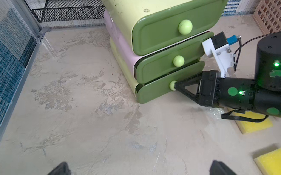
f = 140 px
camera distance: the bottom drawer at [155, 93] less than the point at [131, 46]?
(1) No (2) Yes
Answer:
1
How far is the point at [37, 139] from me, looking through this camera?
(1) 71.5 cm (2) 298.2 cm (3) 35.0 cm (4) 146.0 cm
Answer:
3
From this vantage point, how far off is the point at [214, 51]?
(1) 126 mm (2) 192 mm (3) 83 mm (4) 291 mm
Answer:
4
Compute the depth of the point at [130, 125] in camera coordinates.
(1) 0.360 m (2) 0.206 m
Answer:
1
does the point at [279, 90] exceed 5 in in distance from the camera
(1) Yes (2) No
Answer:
1
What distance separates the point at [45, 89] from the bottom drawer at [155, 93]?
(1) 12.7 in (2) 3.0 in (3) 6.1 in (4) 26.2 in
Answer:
1
